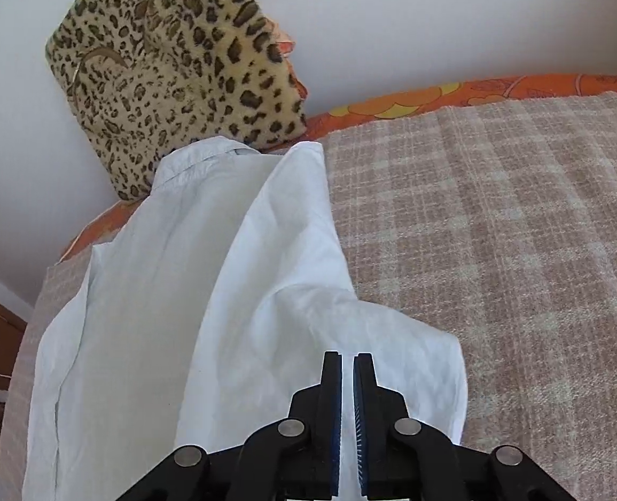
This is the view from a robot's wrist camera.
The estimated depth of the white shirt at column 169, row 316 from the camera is 24.8 centimetres.
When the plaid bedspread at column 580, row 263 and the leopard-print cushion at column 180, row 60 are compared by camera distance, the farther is the leopard-print cushion.
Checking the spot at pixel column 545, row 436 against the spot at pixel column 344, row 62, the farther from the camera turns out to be the spot at pixel column 344, row 62.
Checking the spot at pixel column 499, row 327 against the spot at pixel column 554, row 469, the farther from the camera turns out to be the spot at pixel column 499, row 327.
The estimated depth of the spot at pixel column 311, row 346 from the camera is 15.0 centimetres.
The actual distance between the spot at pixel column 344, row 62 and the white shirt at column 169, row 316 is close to 35.6 centimetres.
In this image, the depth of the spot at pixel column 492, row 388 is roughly 13.3 centimetres.
